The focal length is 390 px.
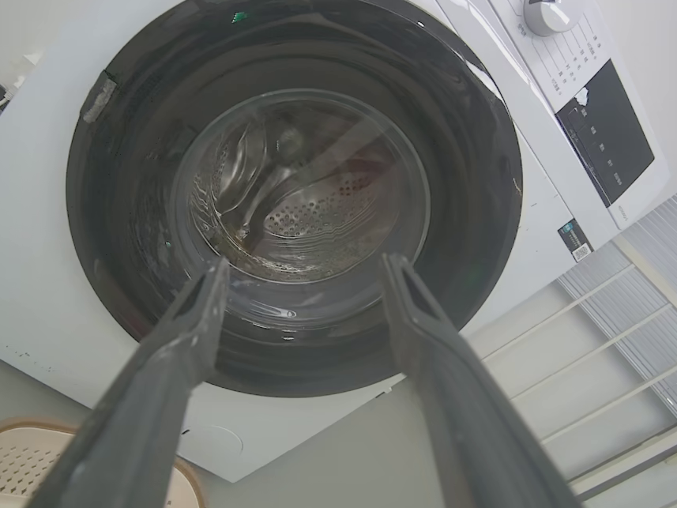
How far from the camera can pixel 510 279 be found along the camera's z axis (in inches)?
21.45

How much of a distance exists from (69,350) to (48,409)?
119mm

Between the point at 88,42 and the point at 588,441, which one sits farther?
the point at 588,441

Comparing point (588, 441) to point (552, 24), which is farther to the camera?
point (588, 441)

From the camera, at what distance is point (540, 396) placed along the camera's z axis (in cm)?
184.1

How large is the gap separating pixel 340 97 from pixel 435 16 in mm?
121

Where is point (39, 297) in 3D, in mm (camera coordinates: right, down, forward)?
(-386, 57, 468)

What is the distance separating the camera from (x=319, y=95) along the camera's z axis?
0.402 meters

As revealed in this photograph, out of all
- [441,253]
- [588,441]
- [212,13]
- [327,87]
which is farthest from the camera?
[588,441]

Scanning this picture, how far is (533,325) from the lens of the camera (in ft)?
5.940

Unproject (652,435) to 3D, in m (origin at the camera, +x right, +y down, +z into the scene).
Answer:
(1.310, 0.759, 1.658)

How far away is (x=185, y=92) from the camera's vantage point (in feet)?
1.188

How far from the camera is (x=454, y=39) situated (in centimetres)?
36.6

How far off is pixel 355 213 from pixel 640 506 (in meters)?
1.991

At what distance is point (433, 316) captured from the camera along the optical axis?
0.271 ft

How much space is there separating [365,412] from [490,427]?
139.9 cm

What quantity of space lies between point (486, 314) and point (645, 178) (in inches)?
11.13

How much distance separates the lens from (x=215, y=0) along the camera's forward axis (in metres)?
0.322

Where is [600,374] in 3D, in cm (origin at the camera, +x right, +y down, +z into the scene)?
(114.6, 53.0, 175.4)

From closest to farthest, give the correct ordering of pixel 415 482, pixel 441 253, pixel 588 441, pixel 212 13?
pixel 212 13
pixel 441 253
pixel 415 482
pixel 588 441

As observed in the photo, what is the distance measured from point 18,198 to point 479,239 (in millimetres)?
532

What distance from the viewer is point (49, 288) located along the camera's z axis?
1.522 ft

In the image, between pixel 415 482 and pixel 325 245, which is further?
pixel 415 482
